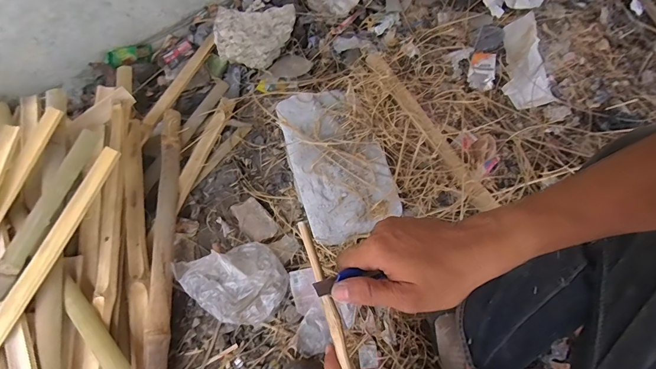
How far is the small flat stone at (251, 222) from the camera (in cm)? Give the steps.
Endpoints: (240, 203), (268, 239)
Actual size ≈ 10.3 cm
Apparent size = sqrt((268 - 240)^2 + (239 - 203)^2) = 46 px
Focal length ≈ 340 px
Depth = focal length * actual size / apparent size = 340 * 10.3 / 46 = 76.1 cm
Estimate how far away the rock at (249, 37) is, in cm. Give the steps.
Endpoints: (213, 29), (293, 29)
Actual size ≈ 22.2 cm
Apparent size = 293 - 213 = 80 px
Depth = focal length * actual size / apparent size = 340 * 22.2 / 80 = 94.3 cm
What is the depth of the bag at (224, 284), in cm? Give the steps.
Endpoints: (174, 276), (289, 276)
Actual size ≈ 23.1 cm
Apparent size = 289 - 174 = 115 px
Depth = focal length * actual size / apparent size = 340 * 23.1 / 115 = 68.3 cm
